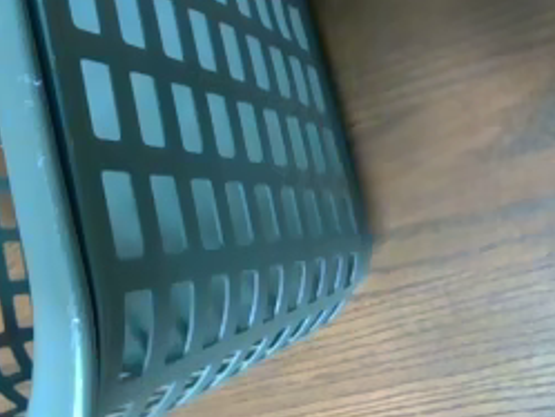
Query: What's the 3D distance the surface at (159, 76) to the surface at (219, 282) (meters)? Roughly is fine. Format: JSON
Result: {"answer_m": 0.07}
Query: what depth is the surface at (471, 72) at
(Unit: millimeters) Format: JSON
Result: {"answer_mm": 391}
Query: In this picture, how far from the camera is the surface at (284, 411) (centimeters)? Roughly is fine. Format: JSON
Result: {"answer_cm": 45}
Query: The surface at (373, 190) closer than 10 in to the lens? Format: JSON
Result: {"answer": false}
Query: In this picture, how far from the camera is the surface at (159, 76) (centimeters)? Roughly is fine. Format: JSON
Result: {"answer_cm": 24}
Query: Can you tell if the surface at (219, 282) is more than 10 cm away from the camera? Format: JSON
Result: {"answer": true}
